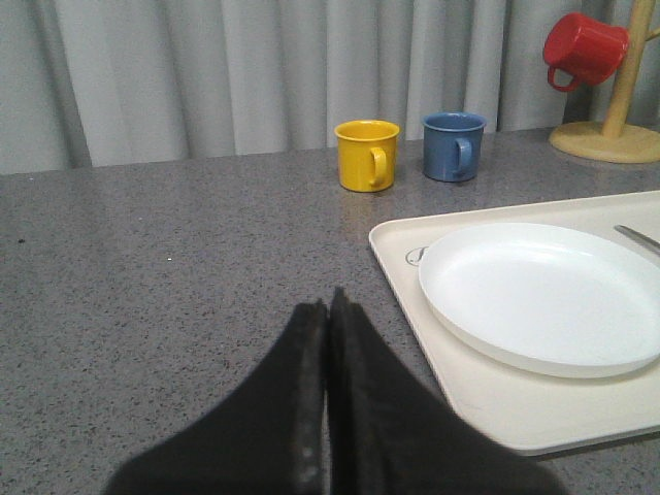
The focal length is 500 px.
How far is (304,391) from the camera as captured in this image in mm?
79

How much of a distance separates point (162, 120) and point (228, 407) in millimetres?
687

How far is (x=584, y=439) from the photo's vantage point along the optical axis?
0.273 m

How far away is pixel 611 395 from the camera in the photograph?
31.1cm

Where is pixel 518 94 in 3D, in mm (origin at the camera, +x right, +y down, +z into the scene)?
(290, -202, 789)

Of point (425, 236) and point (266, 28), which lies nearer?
point (425, 236)

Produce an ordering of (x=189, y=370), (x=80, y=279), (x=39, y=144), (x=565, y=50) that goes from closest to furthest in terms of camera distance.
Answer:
(x=189, y=370), (x=80, y=279), (x=565, y=50), (x=39, y=144)

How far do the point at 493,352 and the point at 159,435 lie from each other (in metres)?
0.213

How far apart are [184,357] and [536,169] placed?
499 mm

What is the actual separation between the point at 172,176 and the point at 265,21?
0.789 ft

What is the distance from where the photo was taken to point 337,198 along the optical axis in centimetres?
59.4

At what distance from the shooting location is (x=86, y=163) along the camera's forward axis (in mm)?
731

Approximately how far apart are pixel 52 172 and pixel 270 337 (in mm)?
497

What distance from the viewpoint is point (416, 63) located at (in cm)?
73.7

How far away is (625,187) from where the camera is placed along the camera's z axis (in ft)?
1.946

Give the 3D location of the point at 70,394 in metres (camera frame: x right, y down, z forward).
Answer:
(-0.168, 0.110, 0.330)

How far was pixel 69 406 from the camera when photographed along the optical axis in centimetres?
32.0

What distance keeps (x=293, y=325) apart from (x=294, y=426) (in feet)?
0.132

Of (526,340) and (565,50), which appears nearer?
(526,340)

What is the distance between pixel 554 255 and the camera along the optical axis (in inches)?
17.72

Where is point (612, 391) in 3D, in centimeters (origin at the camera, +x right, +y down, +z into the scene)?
(17.3, 10.3, 31.4)

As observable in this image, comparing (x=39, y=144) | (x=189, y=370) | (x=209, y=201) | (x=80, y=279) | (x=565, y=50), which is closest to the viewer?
(x=189, y=370)

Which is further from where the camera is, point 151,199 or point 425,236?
point 151,199
